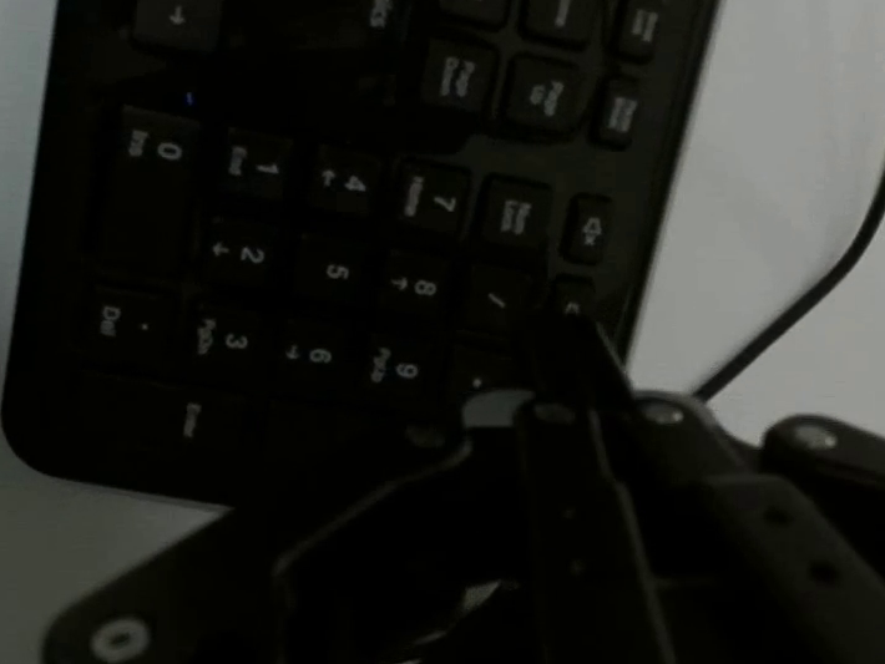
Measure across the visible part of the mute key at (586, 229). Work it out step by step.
Actual size ≈ 1.5 cm
Edges: (580, 263), (593, 196)
Size in pixels = √((593 - 580)² + (263 - 196)²) = 68 px
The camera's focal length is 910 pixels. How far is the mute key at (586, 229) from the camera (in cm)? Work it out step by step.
Distance = focal length · actual size / size in pixels = 910 · 1.5 / 68 = 20.1 cm
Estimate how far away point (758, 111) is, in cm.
23.2
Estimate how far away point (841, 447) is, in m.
0.117
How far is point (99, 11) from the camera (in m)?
0.184
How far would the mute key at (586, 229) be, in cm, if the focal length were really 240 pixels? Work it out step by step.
Distance = focal length · actual size / size in pixels = 240 · 1.5 / 68 = 5.3 cm
